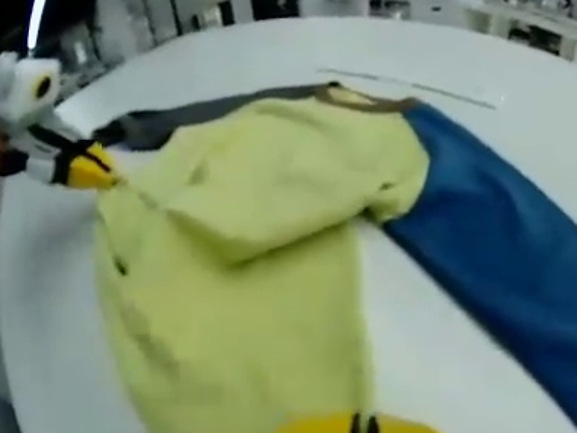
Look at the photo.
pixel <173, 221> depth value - 228 millimetres
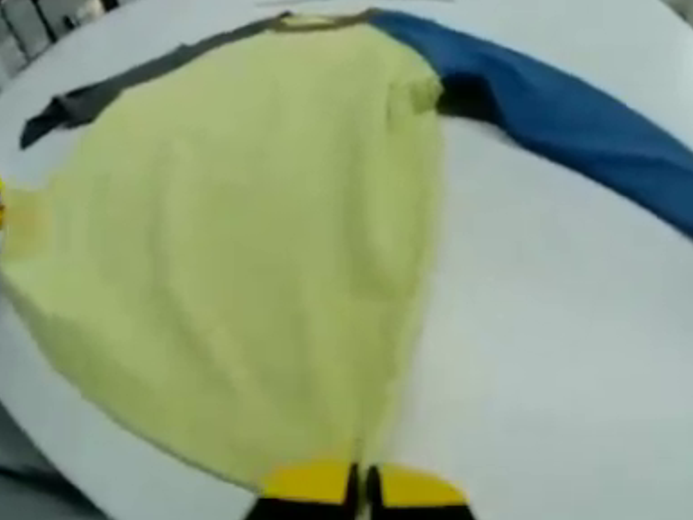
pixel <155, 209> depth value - 196 millimetres
